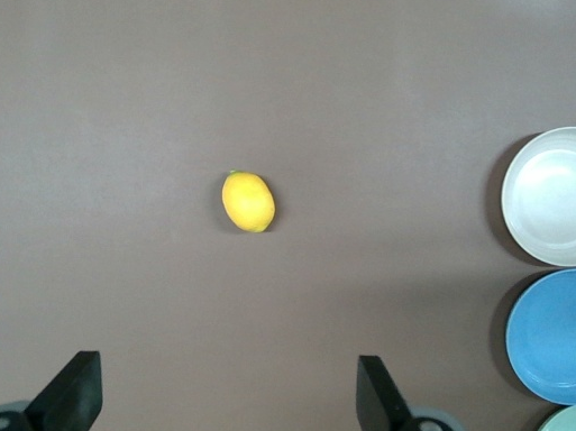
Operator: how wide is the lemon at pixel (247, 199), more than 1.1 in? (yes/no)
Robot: Yes
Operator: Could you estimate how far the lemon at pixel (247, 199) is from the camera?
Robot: Approximately 56 cm
